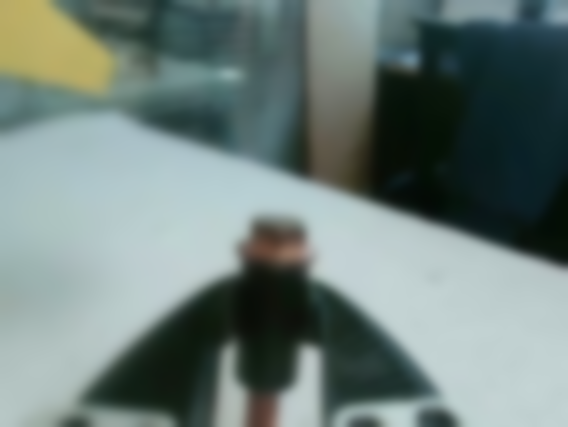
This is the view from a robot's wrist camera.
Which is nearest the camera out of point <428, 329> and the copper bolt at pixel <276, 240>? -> The copper bolt at pixel <276, 240> is nearer the lens.
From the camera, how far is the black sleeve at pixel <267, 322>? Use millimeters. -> Approximately 124 mm.
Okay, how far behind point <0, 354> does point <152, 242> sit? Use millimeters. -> About 126 mm further away.
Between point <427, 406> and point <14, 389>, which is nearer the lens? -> Point <427, 406> is closest.
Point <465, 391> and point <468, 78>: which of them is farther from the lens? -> The more distant is point <468, 78>.
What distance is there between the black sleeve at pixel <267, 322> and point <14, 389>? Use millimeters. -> Around 213 mm, point to point.
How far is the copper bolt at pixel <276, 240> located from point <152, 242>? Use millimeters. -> I'd say 307 mm.
